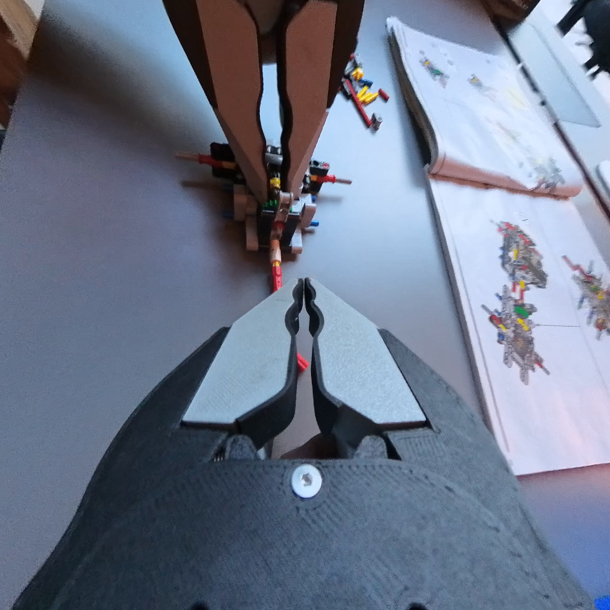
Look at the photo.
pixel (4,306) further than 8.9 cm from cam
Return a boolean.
true
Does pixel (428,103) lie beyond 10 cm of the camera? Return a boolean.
true
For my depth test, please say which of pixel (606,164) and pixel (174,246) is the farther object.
pixel (606,164)
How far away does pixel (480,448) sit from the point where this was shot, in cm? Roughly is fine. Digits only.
6
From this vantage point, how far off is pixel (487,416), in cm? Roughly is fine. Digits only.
18
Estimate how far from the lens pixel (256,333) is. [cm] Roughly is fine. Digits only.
9
